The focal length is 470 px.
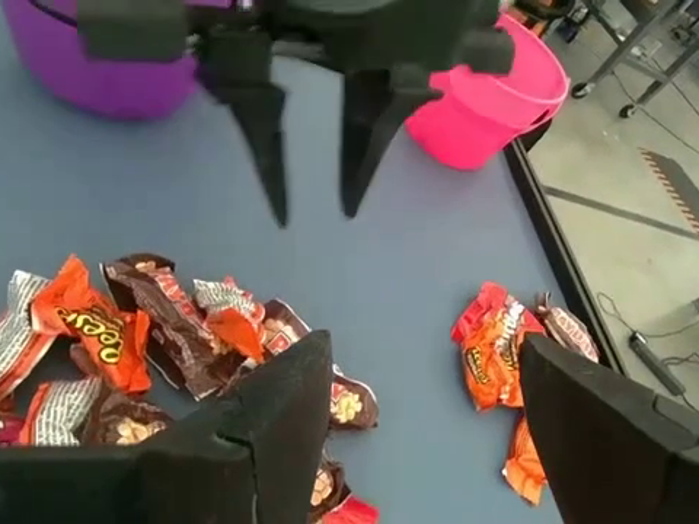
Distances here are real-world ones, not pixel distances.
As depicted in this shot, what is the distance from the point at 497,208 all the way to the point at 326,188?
20.1cm

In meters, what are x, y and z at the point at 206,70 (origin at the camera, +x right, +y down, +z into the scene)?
(-0.054, -0.072, 0.182)

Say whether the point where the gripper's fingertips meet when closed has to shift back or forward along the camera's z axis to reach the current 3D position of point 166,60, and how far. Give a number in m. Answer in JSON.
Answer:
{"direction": "forward", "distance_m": 0.055}

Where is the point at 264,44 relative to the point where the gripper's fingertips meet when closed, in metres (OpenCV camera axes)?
(-0.050, -0.102, 0.073)

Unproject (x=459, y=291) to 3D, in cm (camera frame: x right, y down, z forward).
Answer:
(9.5, 2.6, 40.0)

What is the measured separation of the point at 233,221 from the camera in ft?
1.131

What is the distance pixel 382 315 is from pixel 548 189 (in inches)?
89.14

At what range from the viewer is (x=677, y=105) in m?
4.413

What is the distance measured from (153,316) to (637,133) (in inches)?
159.35

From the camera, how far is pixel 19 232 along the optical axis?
0.914ft

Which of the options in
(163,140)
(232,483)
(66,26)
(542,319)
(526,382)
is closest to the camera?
(232,483)

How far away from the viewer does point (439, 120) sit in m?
0.467

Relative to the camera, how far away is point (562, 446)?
0.081 m

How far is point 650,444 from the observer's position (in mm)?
58

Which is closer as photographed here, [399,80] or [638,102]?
[399,80]

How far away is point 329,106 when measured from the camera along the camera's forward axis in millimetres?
475

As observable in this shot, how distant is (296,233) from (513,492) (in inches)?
9.40

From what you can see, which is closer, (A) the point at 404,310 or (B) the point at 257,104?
(B) the point at 257,104

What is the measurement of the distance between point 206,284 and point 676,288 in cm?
269.2

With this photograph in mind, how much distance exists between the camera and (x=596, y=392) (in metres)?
0.071

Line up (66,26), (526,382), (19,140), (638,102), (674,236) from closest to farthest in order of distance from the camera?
1. (526,382)
2. (66,26)
3. (19,140)
4. (674,236)
5. (638,102)

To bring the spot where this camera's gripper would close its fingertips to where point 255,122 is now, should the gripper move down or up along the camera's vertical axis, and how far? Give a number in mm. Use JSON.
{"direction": "up", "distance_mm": 76}

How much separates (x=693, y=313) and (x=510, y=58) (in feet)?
8.640

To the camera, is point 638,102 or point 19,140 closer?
point 19,140

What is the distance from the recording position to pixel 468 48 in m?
0.205

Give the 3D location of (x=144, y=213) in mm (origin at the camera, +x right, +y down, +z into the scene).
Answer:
(-133, -32, 319)

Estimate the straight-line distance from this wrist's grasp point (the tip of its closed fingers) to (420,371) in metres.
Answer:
0.236
